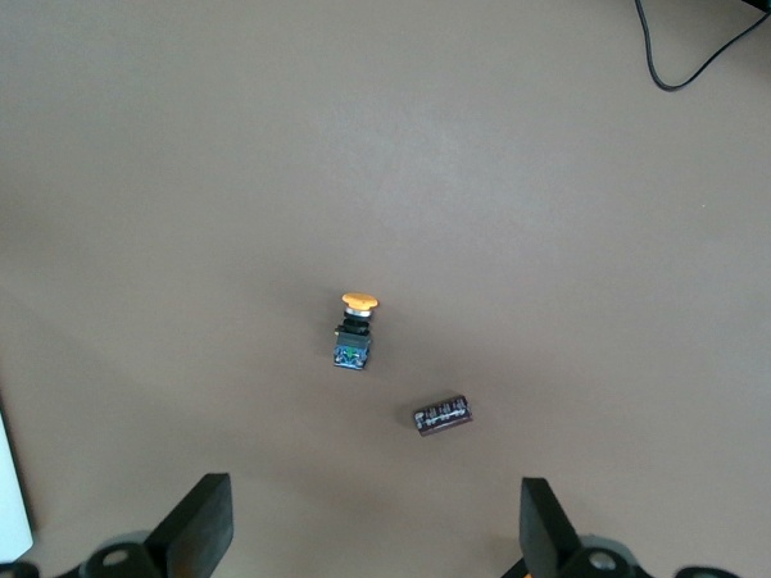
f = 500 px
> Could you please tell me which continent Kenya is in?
Africa
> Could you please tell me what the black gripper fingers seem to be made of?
They seem to be made of hard black plastic.
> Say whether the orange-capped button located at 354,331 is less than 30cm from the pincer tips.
Nope
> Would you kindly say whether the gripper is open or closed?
It is open.
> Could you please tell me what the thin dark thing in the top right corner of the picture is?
It looks like a black cable.
